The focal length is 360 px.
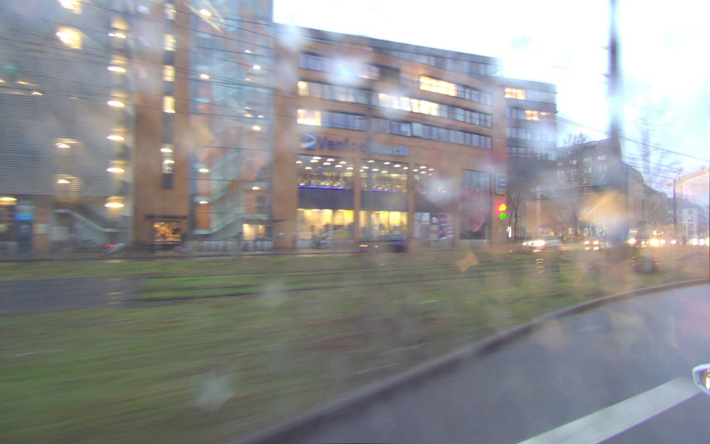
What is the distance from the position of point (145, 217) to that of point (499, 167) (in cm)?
4774

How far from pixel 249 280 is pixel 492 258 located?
14426mm

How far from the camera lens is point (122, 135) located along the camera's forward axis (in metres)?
34.8

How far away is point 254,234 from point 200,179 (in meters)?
8.70

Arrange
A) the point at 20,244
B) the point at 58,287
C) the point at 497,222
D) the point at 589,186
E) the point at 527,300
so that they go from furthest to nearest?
the point at 497,222, the point at 589,186, the point at 20,244, the point at 58,287, the point at 527,300

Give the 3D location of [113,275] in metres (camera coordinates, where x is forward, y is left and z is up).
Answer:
(12.63, 8.48, -1.71)

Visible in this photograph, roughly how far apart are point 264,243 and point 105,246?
1388 centimetres

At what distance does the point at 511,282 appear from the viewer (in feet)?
33.0

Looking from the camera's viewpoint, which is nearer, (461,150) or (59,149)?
(59,149)

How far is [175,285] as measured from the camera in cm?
1042

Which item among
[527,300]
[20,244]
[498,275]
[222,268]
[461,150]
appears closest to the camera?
[527,300]

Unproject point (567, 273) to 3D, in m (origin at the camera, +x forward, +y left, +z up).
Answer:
(12.32, -7.12, -1.60)

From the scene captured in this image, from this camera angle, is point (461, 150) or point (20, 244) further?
point (461, 150)

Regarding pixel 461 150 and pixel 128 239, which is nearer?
pixel 128 239

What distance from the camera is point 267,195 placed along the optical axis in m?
37.4

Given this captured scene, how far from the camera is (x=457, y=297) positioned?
7861mm

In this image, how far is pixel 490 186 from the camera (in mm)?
54453

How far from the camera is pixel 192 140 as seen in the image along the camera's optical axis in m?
35.4

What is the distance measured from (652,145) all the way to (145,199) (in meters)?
40.5

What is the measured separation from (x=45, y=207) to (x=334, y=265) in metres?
28.8

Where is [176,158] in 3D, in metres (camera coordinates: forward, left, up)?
(38.31, 19.10, 6.73)

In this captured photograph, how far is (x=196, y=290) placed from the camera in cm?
971

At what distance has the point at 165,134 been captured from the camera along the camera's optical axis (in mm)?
38058
